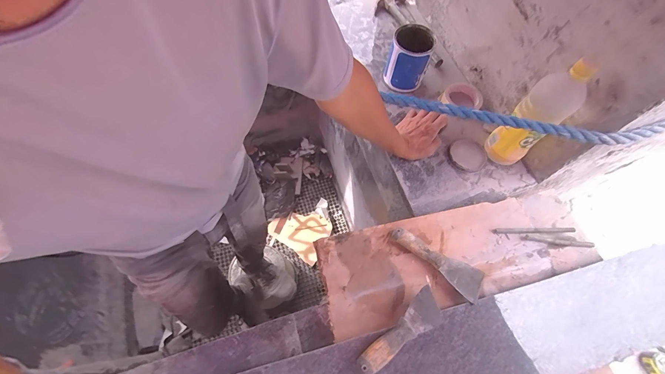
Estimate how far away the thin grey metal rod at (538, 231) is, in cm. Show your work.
Edges: (491, 231), (575, 230)
True span parallel to the image plane ≈ 16.9 cm
Span in the image = √((575 − 491)² + (231 − 230)²) = 84 px
Focal length ≈ 290 px
Distance from the camera = focal length × true span / span in the image = 290 × 16.9 / 84 = 58.3 cm
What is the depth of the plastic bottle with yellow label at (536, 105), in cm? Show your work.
Edges: (487, 156), (593, 64)
True span parallel to the image plane ≈ 27.5 cm
Span in the image = √((593 − 487)² + (156 − 64)²) = 140 px
Distance from the camera = focal length × true span / span in the image = 290 × 27.5 / 140 = 57.0 cm
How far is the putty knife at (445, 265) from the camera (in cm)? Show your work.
Edges: (393, 230), (478, 298)
True span parallel to the image plane ≈ 20.3 cm
Span in the image = √((478 − 393)² + (298 − 230)²) = 109 px
Distance from the camera = focal length × true span / span in the image = 290 × 20.3 / 109 = 54.0 cm
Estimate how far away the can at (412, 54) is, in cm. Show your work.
Edges: (419, 24), (398, 92)
True span parallel to the image plane ≈ 17.7 cm
Span in the image = √((419 − 398)² + (92 − 24)²) = 71 px
Distance from the camera = focal length × true span / span in the image = 290 × 17.7 / 71 = 72.3 cm
